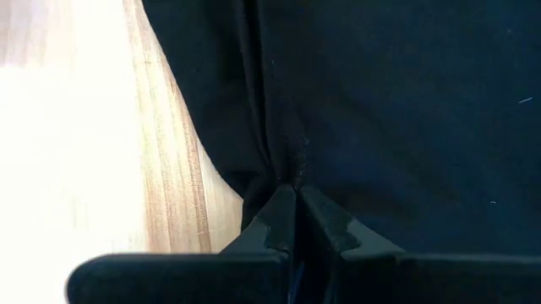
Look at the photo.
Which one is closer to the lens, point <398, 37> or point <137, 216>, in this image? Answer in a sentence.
Between point <398, 37> and point <137, 216>, the one closer to the camera is point <137, 216>.
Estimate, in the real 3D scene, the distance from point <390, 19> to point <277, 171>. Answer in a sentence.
Going straight from point <390, 19> to point <277, 171> covers 9.7 centimeters.
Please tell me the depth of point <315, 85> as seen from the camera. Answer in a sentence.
Measured from the camera, point <315, 85> is 13.2 centimeters away.
